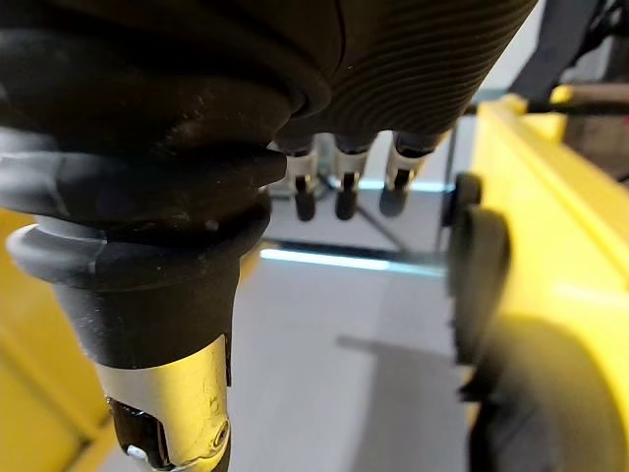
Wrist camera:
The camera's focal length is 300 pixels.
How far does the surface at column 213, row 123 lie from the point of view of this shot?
Somewhere near 53 millimeters.
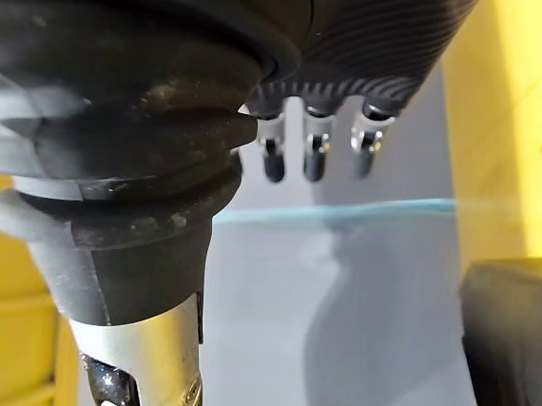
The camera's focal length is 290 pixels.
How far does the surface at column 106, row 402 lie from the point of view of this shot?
Somewhere near 87 millimeters.
